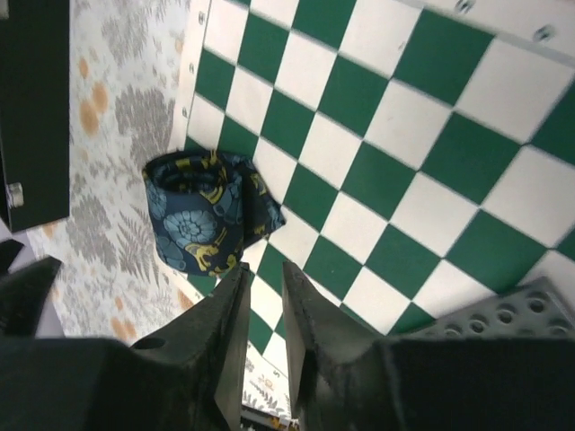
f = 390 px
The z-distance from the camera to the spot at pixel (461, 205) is 212mm.
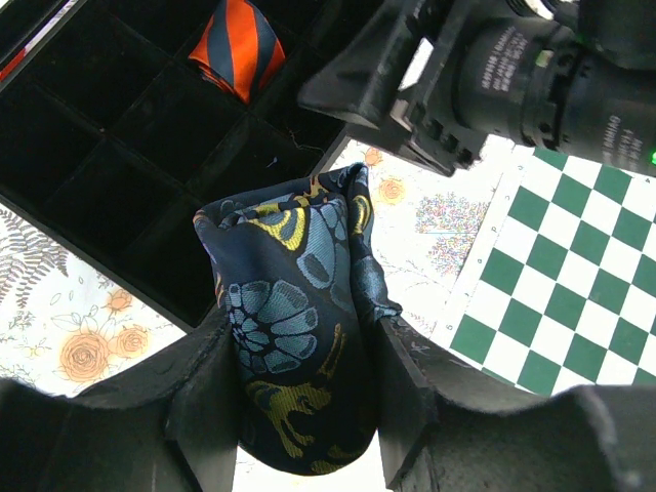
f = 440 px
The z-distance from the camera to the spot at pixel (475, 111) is 222mm.
